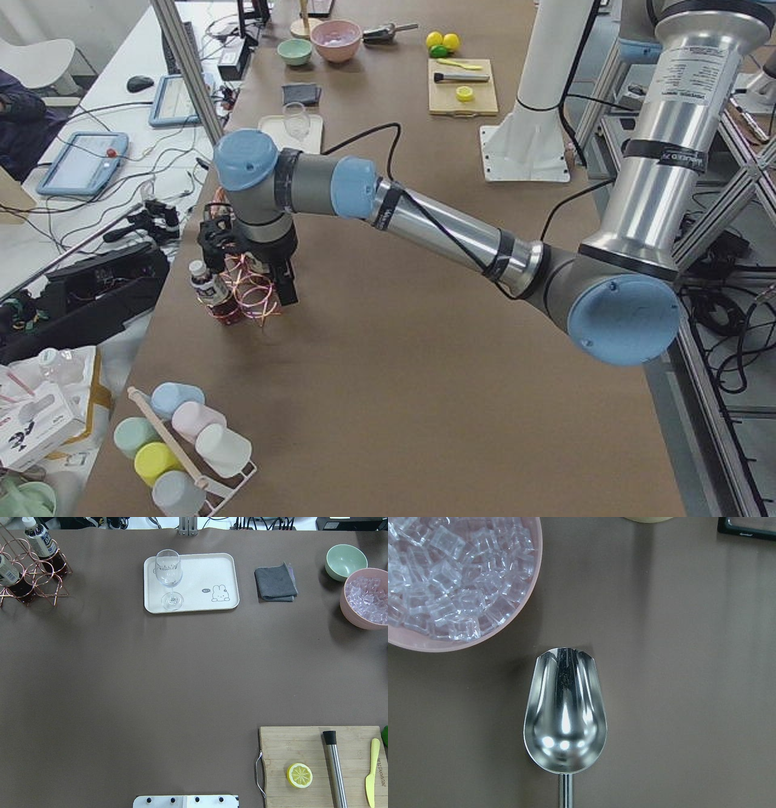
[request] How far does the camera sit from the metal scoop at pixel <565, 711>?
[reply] Around 33.5 cm.
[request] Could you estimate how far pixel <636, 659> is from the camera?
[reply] Maybe 36.7 cm.
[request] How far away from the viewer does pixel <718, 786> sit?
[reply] About 38.6 cm from the camera.
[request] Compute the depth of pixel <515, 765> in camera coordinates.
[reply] Roughly 36.7 cm from the viewpoint.
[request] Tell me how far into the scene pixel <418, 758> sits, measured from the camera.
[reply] That's 35.9 cm.
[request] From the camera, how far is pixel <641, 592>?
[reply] 36.1 cm, roughly.
